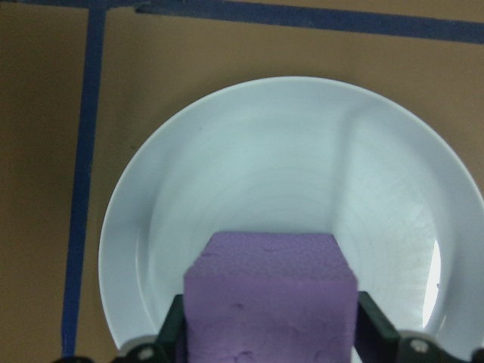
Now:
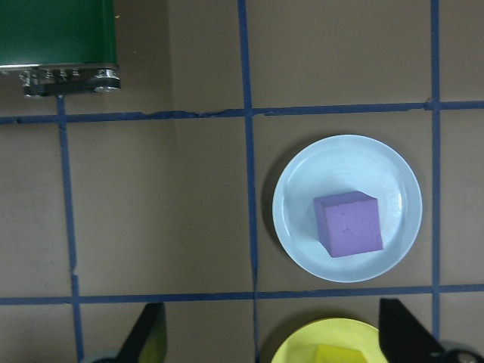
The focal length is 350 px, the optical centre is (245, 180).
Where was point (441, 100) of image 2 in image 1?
out of view
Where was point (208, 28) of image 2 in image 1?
out of view
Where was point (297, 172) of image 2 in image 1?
[187, 161]
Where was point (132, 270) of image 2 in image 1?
out of view
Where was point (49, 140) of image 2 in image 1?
out of view
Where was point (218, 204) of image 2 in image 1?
[10, 204]
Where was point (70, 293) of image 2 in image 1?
out of view
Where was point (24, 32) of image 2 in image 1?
out of view
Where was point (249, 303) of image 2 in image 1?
out of view
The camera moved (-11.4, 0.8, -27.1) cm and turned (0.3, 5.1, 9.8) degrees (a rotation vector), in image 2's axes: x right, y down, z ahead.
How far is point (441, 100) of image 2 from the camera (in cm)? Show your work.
In image 1: out of view, so can't triangulate
Depth by eye: about 44.5 cm
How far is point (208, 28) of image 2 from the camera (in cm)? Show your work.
In image 1: out of view, so can't triangulate
Depth by eye: about 44.2 cm
